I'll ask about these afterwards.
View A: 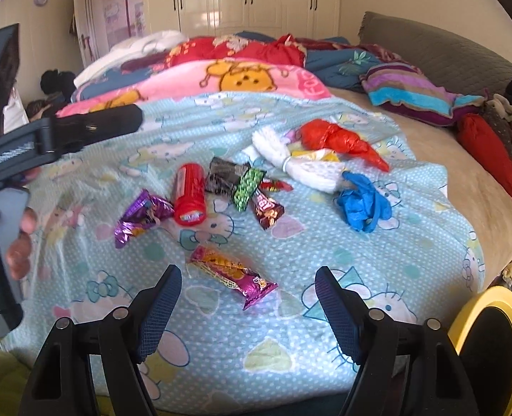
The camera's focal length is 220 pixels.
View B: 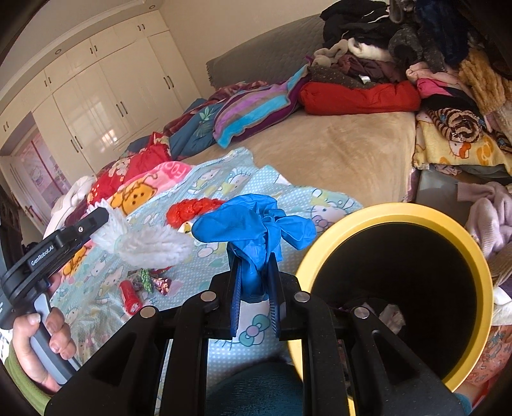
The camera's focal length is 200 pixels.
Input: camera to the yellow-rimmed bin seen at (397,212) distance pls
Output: Depth: 21.9 cm.
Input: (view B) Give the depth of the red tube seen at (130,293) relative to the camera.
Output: Looks like 30.0 cm.
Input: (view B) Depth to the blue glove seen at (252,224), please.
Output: Somewhere near 11.2 cm.
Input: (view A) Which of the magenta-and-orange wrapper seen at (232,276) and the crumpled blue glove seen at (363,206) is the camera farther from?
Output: It's the crumpled blue glove.
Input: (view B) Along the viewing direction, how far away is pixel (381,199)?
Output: Pixel (381,199) sits about 37.4 cm away.
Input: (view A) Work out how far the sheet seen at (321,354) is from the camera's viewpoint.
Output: The depth is 14.3 cm.
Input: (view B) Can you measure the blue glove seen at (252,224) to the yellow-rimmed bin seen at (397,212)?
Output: They're about 22.5 cm apart.
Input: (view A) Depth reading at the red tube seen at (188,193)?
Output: Approximately 23.0 cm.
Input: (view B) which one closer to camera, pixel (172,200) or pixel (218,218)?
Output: Pretty sure it's pixel (218,218).
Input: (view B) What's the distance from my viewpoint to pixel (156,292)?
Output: Close to 31.1 cm.
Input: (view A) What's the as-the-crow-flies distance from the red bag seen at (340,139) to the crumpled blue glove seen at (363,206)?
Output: I'd say 11.8 cm.
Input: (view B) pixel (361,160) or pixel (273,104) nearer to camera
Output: Pixel (361,160), by the look of it.
